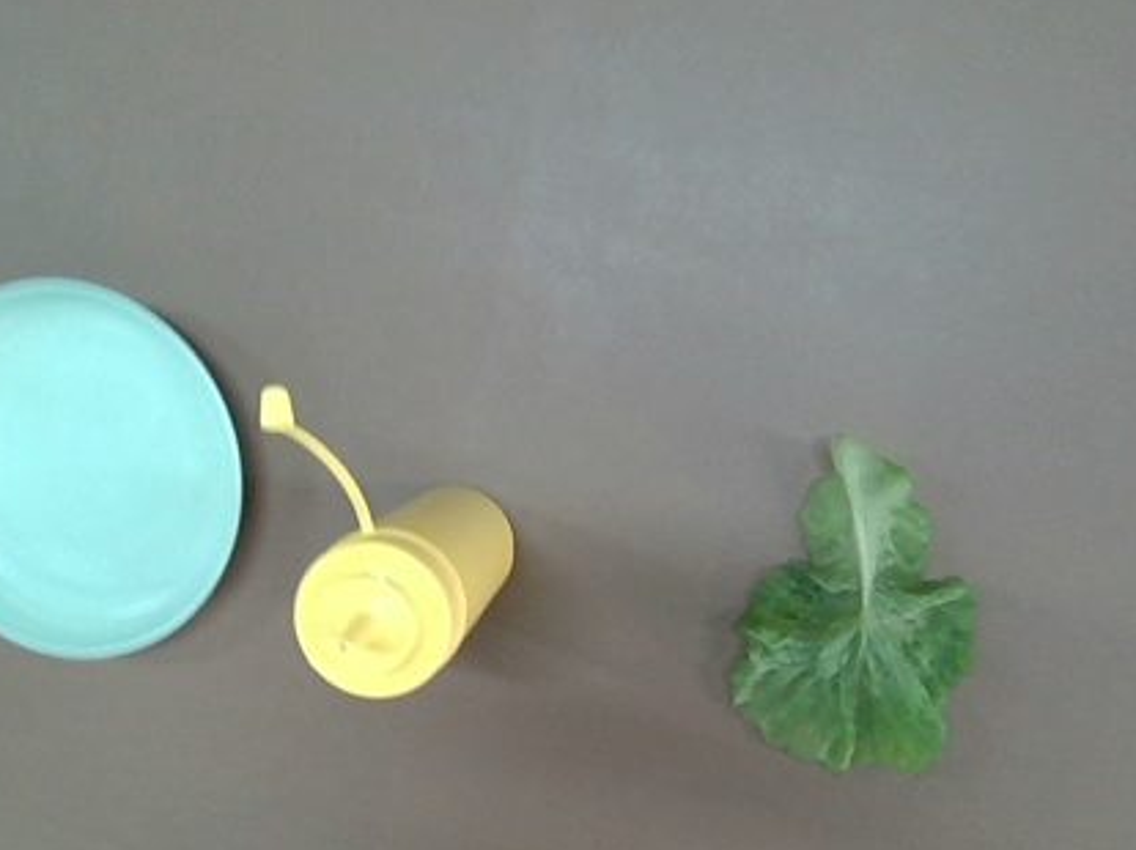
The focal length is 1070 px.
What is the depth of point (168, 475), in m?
0.569
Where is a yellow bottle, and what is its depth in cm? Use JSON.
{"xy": [391, 601], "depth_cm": 39.2}
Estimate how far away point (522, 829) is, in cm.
58.6
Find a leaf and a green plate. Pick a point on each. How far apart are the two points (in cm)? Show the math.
Leaf: pixel (860, 648), depth ≈ 52.6 cm
Green plate: pixel (67, 456), depth ≈ 57.5 cm
Gap across the image ≈ 42.8 cm
Depth gap = 57.5 - 52.6 = 4.9 cm
Straight-line distance = √(gap across the image² + depth gap²) = √(42.8² + 4.9²) = 43.1 cm
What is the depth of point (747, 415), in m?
0.528
